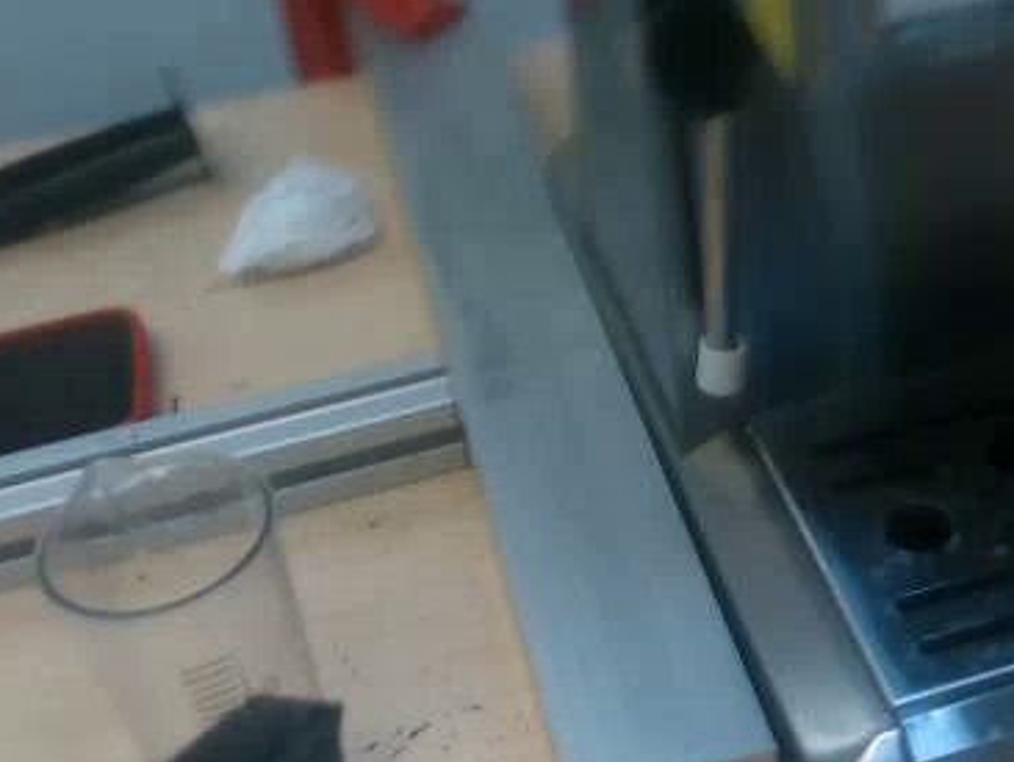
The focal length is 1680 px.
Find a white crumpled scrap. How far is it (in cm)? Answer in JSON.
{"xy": [300, 220], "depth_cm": 64.3}
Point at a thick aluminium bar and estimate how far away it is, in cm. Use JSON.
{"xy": [591, 630], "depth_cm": 43.6}
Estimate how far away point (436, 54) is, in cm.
66.7
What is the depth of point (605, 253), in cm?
55.0
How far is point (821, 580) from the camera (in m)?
0.439
